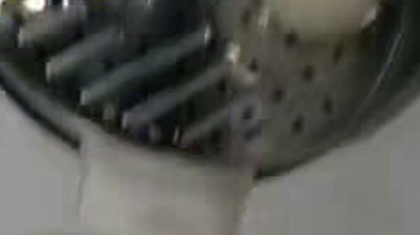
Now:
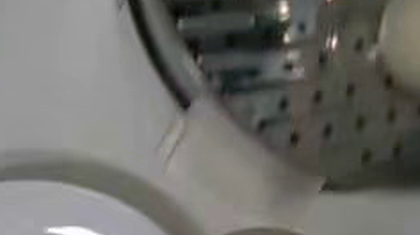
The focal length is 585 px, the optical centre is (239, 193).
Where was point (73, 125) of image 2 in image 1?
[8, 213]
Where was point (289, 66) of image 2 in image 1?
[179, 66]
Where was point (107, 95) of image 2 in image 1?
[30, 169]
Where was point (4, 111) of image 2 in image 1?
out of view
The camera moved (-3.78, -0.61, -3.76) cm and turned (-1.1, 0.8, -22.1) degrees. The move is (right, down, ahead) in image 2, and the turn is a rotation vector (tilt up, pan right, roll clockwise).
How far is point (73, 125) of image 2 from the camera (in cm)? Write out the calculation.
In image 1: (8, 213)
Lens distortion: small
Corrected for the turn = (8, 213) rotated by (1.1, -0.8, 22.1) degrees = (10, 112)
Parallax in x = 10 - 73 = -63 px
Pixels from centre = 10 - 239 = -229 px
Depth = (focal length · move right - pixels from centre · move ahead) / parallax = (585 · (-3.78) - (-229) · (-3.76)) / (-63) = (-2211.3 - 861.04) / (-63) = -3072.34 / (-63) = 48.8 cm
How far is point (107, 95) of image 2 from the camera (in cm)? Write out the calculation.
In image 1: (30, 169)
Lens distortion: small
Corrected for the turn = (30, 169) rotated by (1.1, -0.8, 22.1) degrees = (47, 79)
Parallax in x = 47 - 107 = -60 px
Pixels from centre = 47 - 239 = -192 px
Depth = (focal length · move right - pixels from centre · move ahead) / parallax = (585 · (-3.78) - (-192) · (-3.76)) / (-60) = (-2211.3 - 721.92) / (-60) = -2933.22 / (-60) = 48.9 cm
